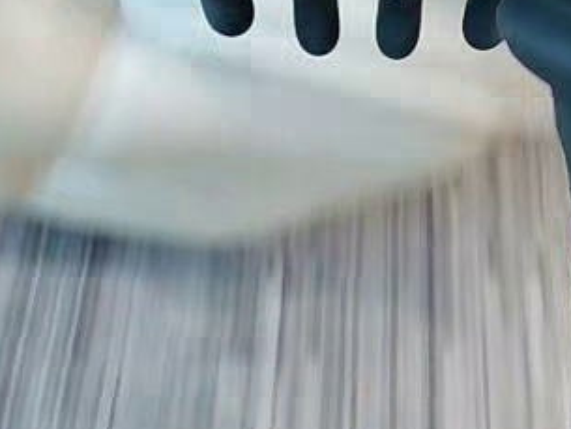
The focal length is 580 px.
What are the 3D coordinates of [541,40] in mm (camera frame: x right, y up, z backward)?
(27, 18, -57)

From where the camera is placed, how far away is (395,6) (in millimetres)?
170

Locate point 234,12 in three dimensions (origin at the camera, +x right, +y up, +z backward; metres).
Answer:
(-0.015, 0.061, -0.176)

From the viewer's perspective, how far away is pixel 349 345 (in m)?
0.804

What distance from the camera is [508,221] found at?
0.982 m

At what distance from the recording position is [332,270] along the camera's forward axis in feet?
2.678

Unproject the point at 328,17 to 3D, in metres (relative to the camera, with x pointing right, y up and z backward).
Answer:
(0.013, 0.061, -0.177)

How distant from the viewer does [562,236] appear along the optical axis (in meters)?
1.037

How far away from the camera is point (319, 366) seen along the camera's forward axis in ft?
2.558

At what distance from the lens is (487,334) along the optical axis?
91.2 centimetres

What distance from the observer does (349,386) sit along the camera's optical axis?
79.2cm

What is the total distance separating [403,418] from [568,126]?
821mm

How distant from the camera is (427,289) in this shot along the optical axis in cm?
87.8
